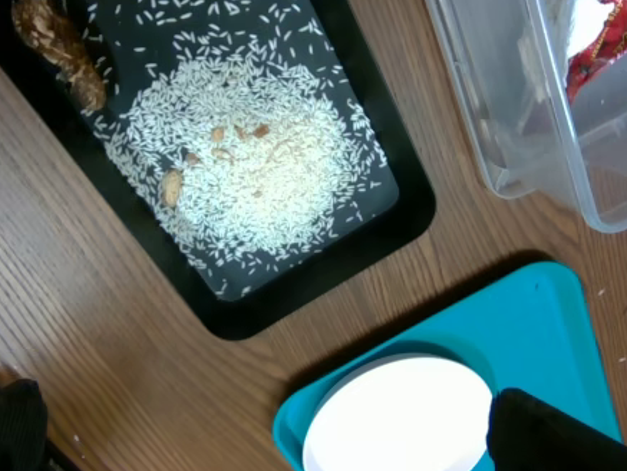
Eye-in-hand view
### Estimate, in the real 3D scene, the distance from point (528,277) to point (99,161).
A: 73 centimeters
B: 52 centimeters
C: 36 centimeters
C

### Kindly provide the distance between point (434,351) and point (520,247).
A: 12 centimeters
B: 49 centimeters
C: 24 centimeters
A

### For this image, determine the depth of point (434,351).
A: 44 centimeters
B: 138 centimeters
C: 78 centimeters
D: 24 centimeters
A

